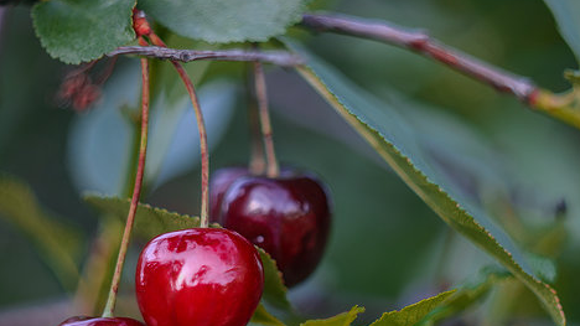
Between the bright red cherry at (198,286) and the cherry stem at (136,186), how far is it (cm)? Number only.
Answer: 2.3
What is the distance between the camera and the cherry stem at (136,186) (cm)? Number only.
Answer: 21.9
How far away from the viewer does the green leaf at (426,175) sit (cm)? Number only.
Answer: 21.2
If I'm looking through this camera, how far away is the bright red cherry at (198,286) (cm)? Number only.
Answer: 20.6
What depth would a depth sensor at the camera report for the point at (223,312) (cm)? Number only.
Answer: 21.0
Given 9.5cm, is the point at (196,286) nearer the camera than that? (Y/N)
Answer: N
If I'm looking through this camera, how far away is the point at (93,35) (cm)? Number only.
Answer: 21.2
